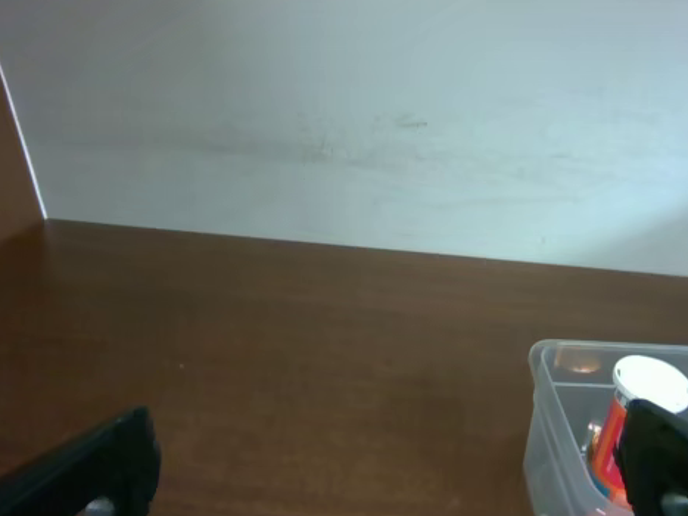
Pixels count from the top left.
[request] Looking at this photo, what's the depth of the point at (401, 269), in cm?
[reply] 60.9 centimeters
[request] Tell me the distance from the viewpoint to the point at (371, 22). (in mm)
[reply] 540 millimeters
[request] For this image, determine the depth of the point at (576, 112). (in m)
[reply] 0.533 meters
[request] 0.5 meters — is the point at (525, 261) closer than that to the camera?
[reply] no
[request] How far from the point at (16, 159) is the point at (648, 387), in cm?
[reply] 79.0 centimeters
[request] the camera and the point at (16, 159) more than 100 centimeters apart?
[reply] no
